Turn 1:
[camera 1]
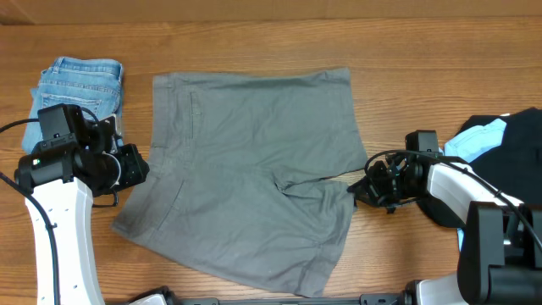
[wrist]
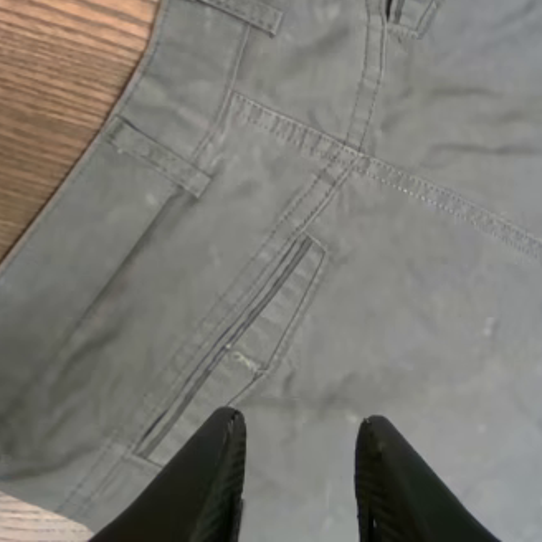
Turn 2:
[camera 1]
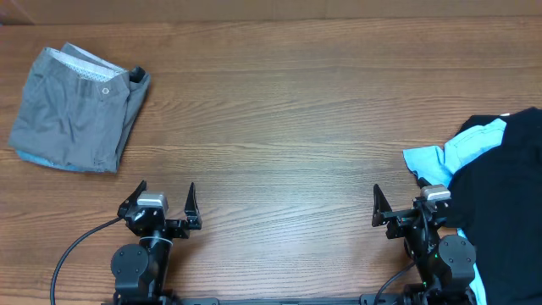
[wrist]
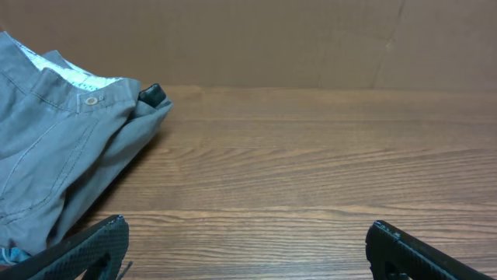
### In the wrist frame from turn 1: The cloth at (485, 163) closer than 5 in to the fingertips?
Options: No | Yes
No

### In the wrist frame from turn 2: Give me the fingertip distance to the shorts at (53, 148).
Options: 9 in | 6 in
9 in

